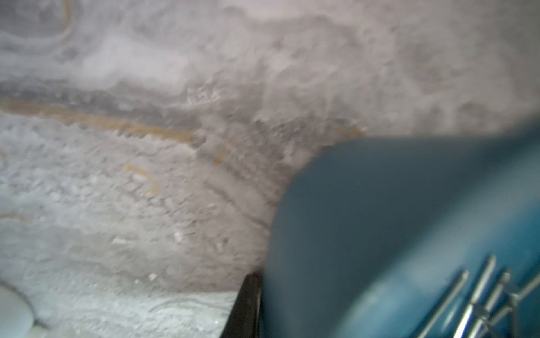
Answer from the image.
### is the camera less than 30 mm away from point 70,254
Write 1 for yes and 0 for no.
0

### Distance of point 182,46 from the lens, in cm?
Its depth is about 6.6 cm.

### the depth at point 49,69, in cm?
6.3 cm, roughly.

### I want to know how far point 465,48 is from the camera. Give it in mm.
About 79 mm from the camera.

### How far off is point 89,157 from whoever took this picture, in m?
I'd say 0.072 m.

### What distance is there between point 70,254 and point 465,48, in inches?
Straight line: 7.3 in.

